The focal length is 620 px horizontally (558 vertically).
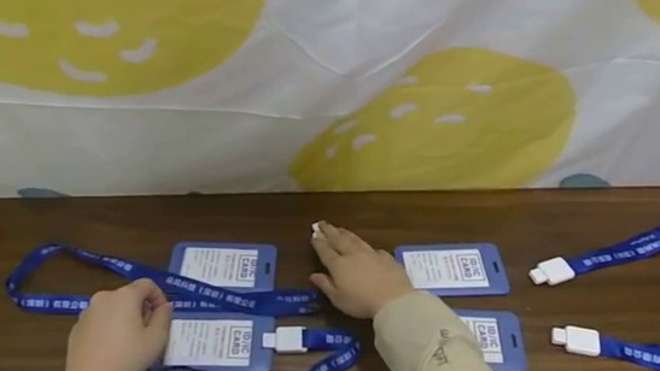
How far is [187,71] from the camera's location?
0.507 metres

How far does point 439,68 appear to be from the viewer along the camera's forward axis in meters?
0.552

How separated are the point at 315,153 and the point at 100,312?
0.282 metres

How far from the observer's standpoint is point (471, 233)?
0.689 meters

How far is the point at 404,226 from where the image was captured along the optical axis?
2.282 ft

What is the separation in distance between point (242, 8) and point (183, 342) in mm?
339

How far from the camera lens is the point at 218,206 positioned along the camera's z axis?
0.716 m

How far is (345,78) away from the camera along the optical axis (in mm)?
515

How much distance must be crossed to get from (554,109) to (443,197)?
171mm

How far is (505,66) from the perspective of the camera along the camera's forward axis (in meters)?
0.559

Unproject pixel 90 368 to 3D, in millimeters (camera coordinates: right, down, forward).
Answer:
(-167, 141, 430)

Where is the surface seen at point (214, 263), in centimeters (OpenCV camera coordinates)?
(-12.0, 8.9, 64.1)

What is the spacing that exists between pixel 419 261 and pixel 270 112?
24.1cm

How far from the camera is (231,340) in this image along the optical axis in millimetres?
580

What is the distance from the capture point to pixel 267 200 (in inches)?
28.72

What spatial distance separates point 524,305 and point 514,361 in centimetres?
6.7

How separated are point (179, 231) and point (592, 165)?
469 mm

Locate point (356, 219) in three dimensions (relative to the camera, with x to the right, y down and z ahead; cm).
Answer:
(3.0, 4.2, 70.4)
